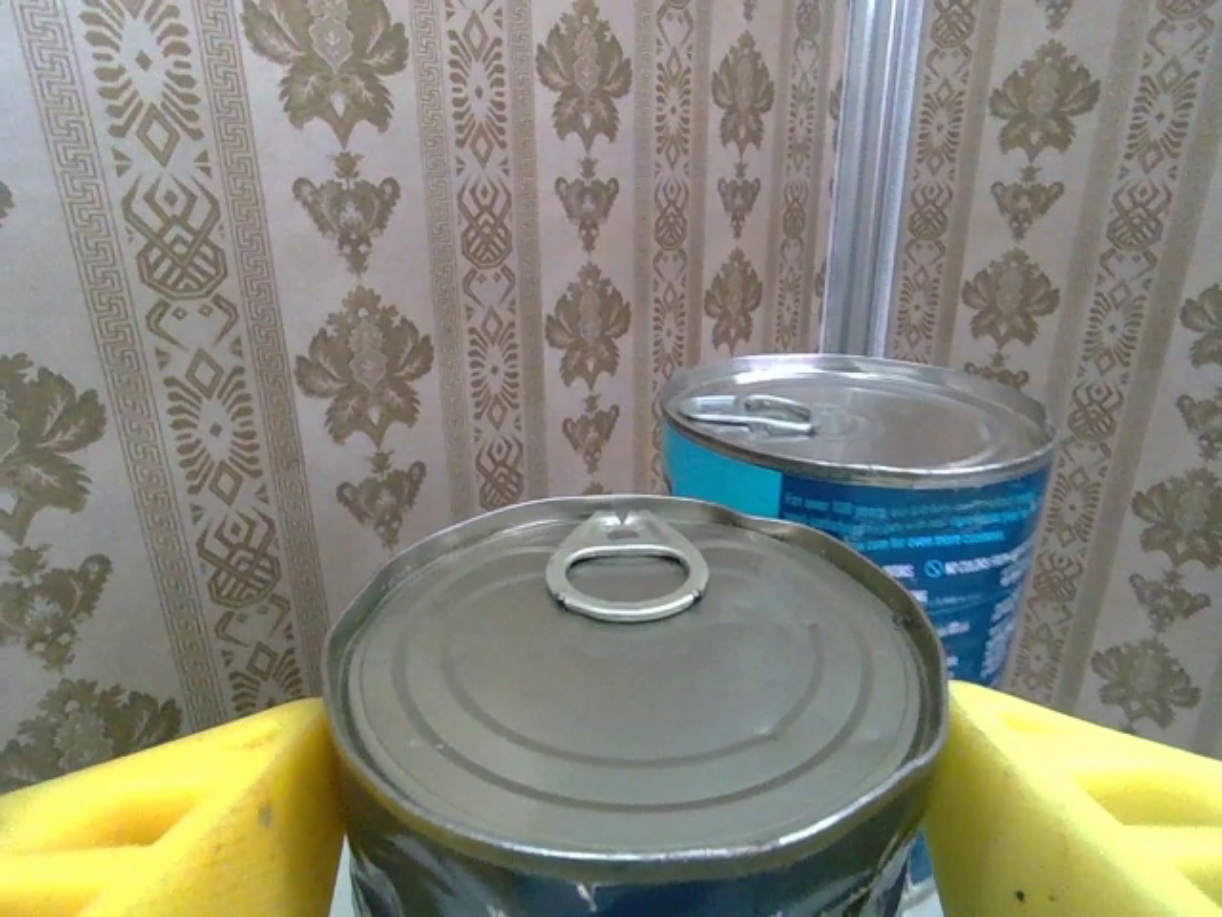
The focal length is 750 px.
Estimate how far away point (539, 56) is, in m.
0.369
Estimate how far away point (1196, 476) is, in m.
0.498
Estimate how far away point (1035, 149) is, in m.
0.515
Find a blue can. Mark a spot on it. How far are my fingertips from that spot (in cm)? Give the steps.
Where the fingertips would meet: pixel (631, 732), depth: about 9.4 cm
Blue can: pixel (631, 669), depth: about 8.4 cm
Forward = object depth - fingertip depth = 8.4 - 9.4 = -1.0 cm
Right of the fingertips: about 0.0 cm
Down from the fingertips: about -1.1 cm
Distance = sqrt(forward^2 + right^2 + down^2) = sqrt((-1.0)^2 + 0.0^2 + (-1.1)^2) = 1.5 cm
